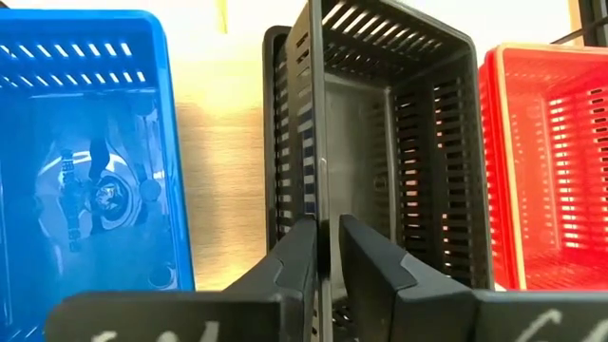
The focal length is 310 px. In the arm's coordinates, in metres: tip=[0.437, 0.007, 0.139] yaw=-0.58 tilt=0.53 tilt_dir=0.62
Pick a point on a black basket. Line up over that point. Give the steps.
Black basket: at (380, 142)
Where the gripper would land: (287, 218)
Gap right in the picture ≈ 0.063 m
Gap up in the picture ≈ 0.052 m
Picture right, in the arm's axes = (cos(yaw), sin(yaw)) = (cos(-0.58), sin(-0.58)) = (0.836, -0.548)
Picture up, in the arm's axes = (-sin(yaw), cos(yaw)) = (0.548, 0.836)
Move = gap right * picture right + gap up * picture up = 0.063 * (0.836, -0.548) + 0.052 * (0.548, 0.836) = (0.081, 0.009) m
New position = tip + move = (0.437, 0.007) + (0.081, 0.009) = (0.518, 0.016) m
Length of the move = sqrt(0.081^2 + 0.009^2) = 0.081 m
Lined up before the move (within 0.02 m)? 0.081 >= 0.02, so no
